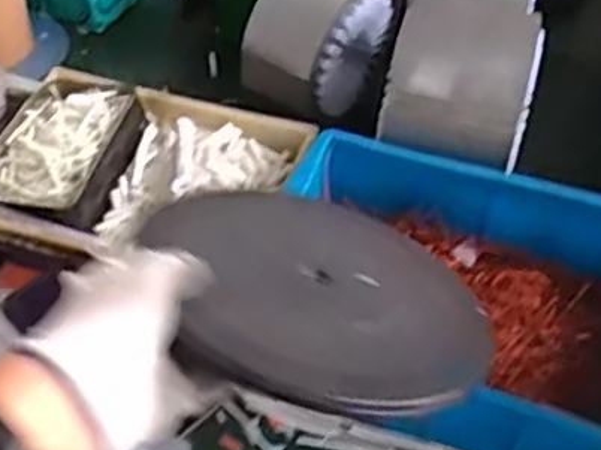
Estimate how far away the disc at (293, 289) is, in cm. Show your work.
Endpoints: (134, 239), (495, 344)
Physical span ≈ 20.1 cm
Span in the image = √((495 − 134)² + (344 − 239)²) = 376 px
Focal length ≈ 910 px
Depth = focal length × physical span ÷ span in the image = 910 × 20.1 ÷ 376 = 48.6 cm
